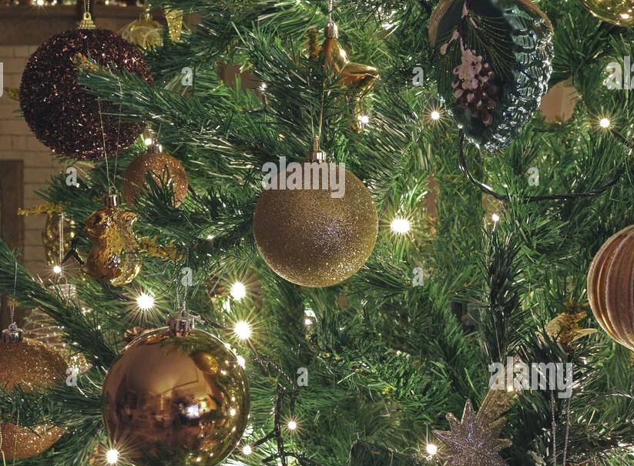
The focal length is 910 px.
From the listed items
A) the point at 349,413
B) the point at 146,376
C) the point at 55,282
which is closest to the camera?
the point at 146,376

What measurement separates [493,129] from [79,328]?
534 mm

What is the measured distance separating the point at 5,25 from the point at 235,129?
8.51ft

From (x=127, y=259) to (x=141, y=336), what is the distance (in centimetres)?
14

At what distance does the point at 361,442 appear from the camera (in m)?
1.00

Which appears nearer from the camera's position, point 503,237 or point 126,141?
point 503,237

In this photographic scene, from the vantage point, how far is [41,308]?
109cm

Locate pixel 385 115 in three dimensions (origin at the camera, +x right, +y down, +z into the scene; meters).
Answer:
(0.07, -0.13, 0.98)

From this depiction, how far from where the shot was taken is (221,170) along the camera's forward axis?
3.36 ft

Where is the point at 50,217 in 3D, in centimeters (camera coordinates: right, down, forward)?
(-39, -2, 133)

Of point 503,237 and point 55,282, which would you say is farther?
point 55,282

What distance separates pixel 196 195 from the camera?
0.96m

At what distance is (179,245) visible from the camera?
0.96 metres

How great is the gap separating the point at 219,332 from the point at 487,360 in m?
0.34

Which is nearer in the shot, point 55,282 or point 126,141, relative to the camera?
point 126,141

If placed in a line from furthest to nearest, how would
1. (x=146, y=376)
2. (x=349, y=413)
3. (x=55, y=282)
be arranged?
(x=55, y=282) > (x=349, y=413) > (x=146, y=376)

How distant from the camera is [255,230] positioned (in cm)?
91

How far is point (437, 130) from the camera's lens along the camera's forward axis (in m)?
1.11

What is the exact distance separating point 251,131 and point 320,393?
30 centimetres

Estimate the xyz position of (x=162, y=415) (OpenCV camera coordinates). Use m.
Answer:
(-0.15, 0.17, 0.86)

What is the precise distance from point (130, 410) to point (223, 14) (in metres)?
0.44

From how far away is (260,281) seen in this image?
3.68 ft

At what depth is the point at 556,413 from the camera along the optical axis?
0.87 m
